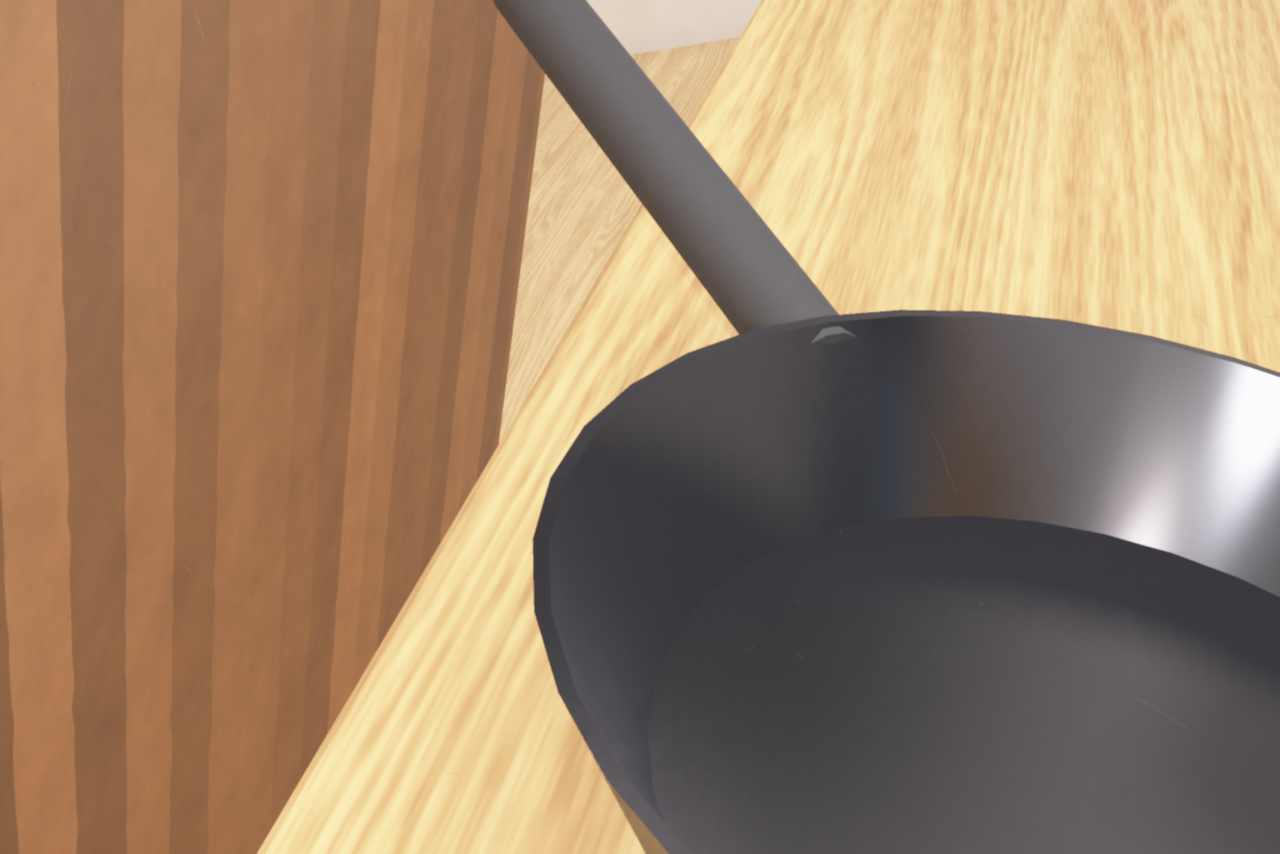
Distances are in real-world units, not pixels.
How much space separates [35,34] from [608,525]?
492 millimetres

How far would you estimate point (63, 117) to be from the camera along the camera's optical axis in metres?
0.777

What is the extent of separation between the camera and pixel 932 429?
1.379ft

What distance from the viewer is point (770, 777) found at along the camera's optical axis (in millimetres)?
335

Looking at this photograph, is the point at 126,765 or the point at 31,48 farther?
the point at 126,765

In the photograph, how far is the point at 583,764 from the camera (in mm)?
337

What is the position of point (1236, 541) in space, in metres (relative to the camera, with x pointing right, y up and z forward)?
(0.141, -0.027, 0.419)

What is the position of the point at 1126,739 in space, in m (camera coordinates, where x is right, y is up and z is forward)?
(0.099, -0.064, 0.361)

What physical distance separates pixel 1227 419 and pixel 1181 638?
5.9 centimetres

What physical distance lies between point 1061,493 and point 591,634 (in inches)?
5.94

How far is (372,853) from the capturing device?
0.310 metres

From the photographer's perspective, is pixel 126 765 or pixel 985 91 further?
pixel 126 765

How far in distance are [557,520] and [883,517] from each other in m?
0.116

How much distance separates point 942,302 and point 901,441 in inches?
4.83

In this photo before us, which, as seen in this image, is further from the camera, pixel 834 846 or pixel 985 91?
pixel 985 91

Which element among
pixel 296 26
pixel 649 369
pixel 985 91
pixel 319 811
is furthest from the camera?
pixel 296 26

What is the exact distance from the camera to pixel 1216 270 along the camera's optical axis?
0.580 metres

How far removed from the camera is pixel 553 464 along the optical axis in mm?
424

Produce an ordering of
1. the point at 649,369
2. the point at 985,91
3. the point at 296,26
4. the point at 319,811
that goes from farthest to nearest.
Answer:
the point at 296,26, the point at 985,91, the point at 649,369, the point at 319,811

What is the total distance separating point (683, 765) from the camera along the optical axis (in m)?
0.335

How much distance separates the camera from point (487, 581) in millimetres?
381

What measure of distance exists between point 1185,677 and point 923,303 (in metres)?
0.175

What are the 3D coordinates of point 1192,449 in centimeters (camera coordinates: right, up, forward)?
(13.2, -0.5, 42.3)
